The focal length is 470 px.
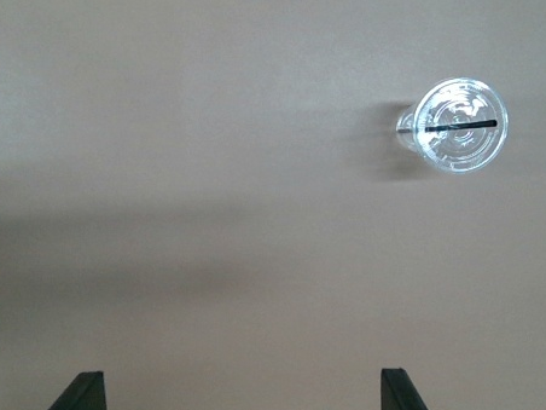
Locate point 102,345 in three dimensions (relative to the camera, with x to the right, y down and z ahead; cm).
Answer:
(-24.5, 20.1, 66.6)

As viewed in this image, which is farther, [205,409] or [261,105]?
[205,409]

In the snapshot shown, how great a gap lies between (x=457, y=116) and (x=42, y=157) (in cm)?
52.4

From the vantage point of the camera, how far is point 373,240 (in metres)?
0.638

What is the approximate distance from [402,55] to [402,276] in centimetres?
29.5

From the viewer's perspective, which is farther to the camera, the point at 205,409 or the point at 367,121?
the point at 205,409

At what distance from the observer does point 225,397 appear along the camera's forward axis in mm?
674

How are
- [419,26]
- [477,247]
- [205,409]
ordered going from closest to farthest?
[419,26]
[477,247]
[205,409]

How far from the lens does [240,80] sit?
611 millimetres

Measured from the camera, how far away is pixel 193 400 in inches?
26.61

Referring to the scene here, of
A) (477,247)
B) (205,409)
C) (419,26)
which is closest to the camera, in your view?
(419,26)

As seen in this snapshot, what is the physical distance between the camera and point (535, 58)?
1.968 feet

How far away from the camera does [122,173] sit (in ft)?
2.068

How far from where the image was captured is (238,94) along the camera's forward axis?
61.3 cm

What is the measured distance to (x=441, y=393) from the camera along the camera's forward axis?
26.31 inches

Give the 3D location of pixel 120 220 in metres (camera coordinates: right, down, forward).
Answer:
(-0.209, 0.022, 0.640)

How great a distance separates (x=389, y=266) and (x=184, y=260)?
0.929ft

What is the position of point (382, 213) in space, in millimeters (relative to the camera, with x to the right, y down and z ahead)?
(148, 11, 633)

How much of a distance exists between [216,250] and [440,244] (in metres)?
0.306

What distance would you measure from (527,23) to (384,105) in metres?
0.207

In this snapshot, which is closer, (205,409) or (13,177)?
(13,177)

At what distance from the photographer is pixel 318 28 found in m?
0.600

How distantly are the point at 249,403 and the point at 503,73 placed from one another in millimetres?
571
